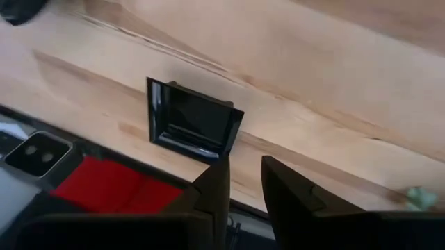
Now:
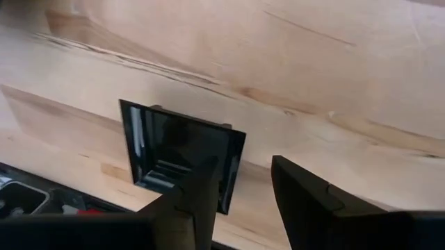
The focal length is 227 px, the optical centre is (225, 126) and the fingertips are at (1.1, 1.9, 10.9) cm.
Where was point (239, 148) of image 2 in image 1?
[237, 122]
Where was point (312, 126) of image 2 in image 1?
[294, 109]
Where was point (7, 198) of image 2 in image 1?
[37, 144]
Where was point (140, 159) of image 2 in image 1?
[156, 123]
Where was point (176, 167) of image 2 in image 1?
[185, 131]
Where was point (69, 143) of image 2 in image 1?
[92, 103]
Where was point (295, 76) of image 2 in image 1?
[286, 72]
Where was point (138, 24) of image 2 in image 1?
[165, 17]
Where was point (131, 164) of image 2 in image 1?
[149, 127]
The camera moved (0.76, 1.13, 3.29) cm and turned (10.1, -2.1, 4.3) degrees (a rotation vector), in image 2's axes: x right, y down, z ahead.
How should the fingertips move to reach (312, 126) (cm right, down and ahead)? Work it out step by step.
Match in image 1: (294, 109)
Lens distortion: small
Without the rotation = (294, 109) rotated by (-10.1, 2.1, -4.3) degrees = (303, 144)
Shift in y = 144 - 126 = 18 px
Pixels from centre = 144 - 126 = 18 px
Depth = (focal length * move down - pixels from centre * move ahead) / shift = (227 * 1.13 - 18 * 3.29) / 18 = (256.51 - 59.22) / 18 = 197.29 / 18 = 11.0 cm
Right of the camera = (x - centre x) * depth / focal length = (312 - 225) * 11.0 / 227 = 4.2 cm
Down from the camera = (y - centre y) * depth / focal length = (126 - 126) * 11.0 / 227 = 0.0 cm
From the fingertips = (right, down, depth) - fingertips = (4.2, 0.0, 11.0) - (1.1, 1.9, 10.9) = (3.1, -1.9, 0.1) cm
Is that point where the fingertips would close? maybe
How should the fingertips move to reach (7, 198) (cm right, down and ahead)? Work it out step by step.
Match in image 1: (37, 144)
Lens distortion: small
Without the rotation = (37, 144) rotated by (-10.1, 2.1, -4.3) degrees = (48, 198)
Shift in x = 48 - 7 = 41 px
Pixels from centre = 48 - 225 = -177 px
Depth = (focal length * move right - pixels from centre * move ahead) / shift = (227 * 0.76 - (-177) * 3.29) / 41 = (172.52 - (-582.33)) / 41 = 754.85 / 41 = 18.4 cm
Right of the camera ~ -17.9 cm
Down from the camera ~ 5.9 cm
From the fingertips = (right, down, depth) - fingertips = (-17.9, 5.9, 18.4) - (1.1, 1.9, 10.9) = (-19.0, 4.0, 7.5) cm
Is that point where the fingertips would close? no
